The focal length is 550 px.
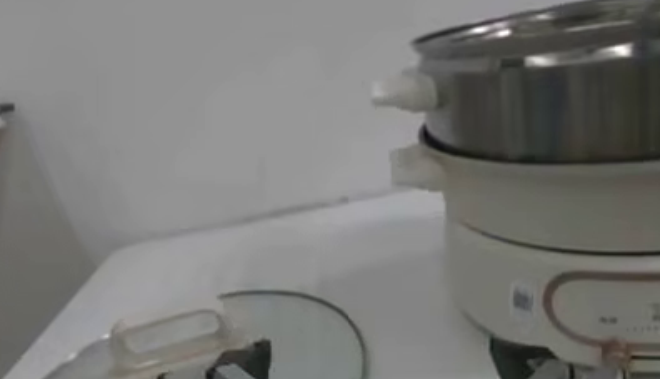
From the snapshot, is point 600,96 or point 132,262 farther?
point 132,262

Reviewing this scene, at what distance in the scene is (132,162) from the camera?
2.541 feet

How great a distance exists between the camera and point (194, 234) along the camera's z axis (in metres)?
0.789

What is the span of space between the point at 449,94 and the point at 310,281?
27.7cm

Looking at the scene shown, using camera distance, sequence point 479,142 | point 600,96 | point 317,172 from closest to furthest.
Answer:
point 600,96 < point 479,142 < point 317,172

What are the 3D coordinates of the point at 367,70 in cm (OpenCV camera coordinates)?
(5.1, -15.7, 74.9)

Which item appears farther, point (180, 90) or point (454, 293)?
point (180, 90)

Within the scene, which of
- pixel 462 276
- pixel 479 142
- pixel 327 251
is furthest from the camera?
pixel 327 251

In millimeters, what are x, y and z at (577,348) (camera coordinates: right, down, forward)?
(156, 100, 334)

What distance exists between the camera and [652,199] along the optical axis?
0.290 m

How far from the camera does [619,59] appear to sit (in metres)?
0.276

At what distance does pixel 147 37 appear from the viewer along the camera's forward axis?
72.9 centimetres

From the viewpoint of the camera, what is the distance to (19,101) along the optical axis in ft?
2.450

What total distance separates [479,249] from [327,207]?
42.4 centimetres

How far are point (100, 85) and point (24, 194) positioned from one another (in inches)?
7.65

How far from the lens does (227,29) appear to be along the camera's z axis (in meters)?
0.729

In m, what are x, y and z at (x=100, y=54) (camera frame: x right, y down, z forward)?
(-0.297, -0.174, 0.734)

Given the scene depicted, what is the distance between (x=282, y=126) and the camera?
766 millimetres

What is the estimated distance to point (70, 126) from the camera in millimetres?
758

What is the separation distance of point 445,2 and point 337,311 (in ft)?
1.471

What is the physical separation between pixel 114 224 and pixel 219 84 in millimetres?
256

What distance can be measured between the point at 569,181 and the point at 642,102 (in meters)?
0.055

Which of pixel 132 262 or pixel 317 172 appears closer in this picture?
pixel 132 262
